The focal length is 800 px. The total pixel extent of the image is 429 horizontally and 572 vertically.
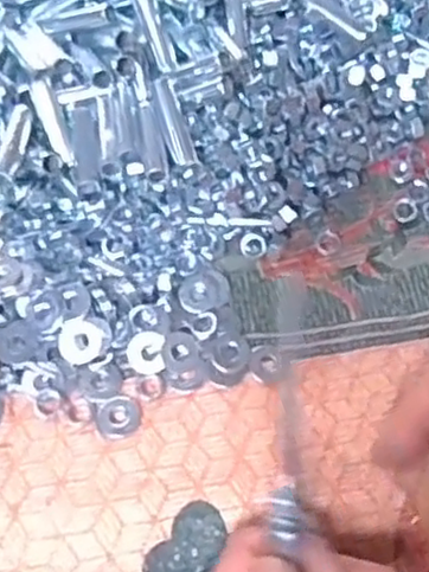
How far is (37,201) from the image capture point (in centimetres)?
39.8

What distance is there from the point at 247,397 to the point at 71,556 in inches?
3.83

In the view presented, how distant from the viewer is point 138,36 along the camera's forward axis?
0.407 meters

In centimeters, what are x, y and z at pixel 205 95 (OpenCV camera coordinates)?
(-0.5, -9.7, 39.7)

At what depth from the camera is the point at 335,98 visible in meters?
0.413

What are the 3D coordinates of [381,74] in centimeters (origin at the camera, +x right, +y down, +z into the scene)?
(9.1, -11.6, 42.4)

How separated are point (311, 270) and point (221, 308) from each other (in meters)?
0.051

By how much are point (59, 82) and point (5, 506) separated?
0.208 m

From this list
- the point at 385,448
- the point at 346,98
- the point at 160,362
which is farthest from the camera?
the point at 346,98

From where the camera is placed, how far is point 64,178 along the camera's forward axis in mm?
392

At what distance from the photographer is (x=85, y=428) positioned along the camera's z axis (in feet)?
1.194

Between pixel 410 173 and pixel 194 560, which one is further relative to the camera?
pixel 410 173

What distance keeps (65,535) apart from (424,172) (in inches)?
9.83

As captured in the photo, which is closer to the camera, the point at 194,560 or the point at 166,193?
the point at 194,560

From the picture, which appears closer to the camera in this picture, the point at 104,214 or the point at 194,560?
the point at 194,560

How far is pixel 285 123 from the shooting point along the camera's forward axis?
402 millimetres

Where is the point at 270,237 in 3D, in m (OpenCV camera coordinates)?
(0.028, -0.025, 0.398)

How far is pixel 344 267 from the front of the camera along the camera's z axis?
1.313 feet

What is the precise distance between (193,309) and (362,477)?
0.107 metres

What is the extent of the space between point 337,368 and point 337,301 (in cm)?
3.5

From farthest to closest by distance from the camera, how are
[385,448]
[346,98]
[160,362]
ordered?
1. [346,98]
2. [160,362]
3. [385,448]

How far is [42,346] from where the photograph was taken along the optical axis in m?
0.374

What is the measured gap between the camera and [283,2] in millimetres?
421
